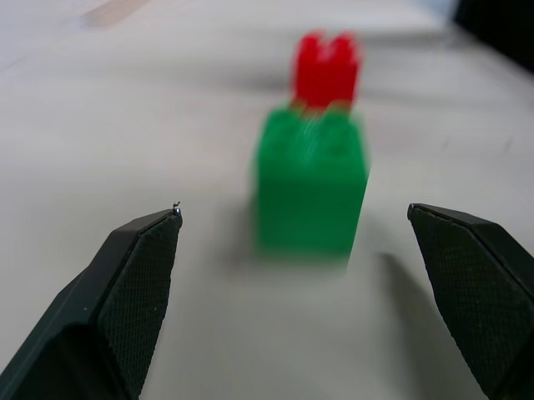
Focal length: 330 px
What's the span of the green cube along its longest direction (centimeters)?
4.4 centimetres

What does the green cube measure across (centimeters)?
3.0 centimetres

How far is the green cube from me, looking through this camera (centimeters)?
9.0 centimetres

